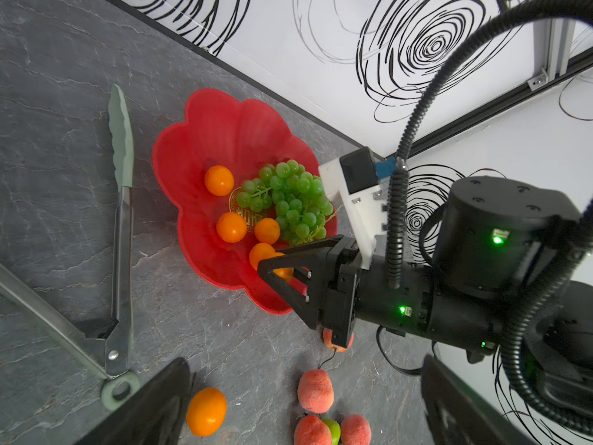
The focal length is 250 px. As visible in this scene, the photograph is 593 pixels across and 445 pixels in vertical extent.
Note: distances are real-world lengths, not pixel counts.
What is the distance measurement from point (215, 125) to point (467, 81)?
1.953 feet

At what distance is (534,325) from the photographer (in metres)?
0.149

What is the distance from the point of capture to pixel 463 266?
0.155m

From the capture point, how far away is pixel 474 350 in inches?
7.16

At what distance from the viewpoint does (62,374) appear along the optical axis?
17.8 centimetres

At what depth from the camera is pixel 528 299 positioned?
140 millimetres

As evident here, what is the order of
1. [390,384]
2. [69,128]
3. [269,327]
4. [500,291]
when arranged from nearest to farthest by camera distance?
[500,291] < [69,128] < [269,327] < [390,384]

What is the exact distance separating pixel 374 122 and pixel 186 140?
52.6 cm

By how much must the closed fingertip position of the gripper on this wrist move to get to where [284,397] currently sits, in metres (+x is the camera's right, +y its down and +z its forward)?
(-0.017, 0.141, 0.199)

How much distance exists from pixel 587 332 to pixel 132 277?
33.4cm

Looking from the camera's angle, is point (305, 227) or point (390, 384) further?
point (390, 384)

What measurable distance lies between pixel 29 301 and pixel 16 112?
14.0 cm

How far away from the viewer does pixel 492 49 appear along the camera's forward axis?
49.4 cm

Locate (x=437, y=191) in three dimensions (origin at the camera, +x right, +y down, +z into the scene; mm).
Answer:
(433, -89, 744)

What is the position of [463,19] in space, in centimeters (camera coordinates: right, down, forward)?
(29.4, -33.3, 42.9)

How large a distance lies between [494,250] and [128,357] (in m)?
0.258

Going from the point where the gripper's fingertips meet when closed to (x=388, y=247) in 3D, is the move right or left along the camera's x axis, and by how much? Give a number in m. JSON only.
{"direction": "right", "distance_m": 0.060}

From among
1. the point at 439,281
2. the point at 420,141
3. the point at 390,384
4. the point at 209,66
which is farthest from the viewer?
the point at 420,141

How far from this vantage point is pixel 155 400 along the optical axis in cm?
7.6

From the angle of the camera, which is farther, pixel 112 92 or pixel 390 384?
pixel 390 384

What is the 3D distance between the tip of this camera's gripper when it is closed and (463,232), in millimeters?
121

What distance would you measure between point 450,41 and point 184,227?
0.564 meters

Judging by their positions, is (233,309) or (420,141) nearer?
(233,309)

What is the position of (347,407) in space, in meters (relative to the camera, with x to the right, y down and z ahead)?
(0.075, 0.253, 0.359)

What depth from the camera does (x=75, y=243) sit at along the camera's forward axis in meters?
0.204

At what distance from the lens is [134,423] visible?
2.67 inches

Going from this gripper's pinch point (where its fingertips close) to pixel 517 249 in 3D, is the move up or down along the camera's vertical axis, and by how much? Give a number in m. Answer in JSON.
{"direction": "up", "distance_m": 0.038}
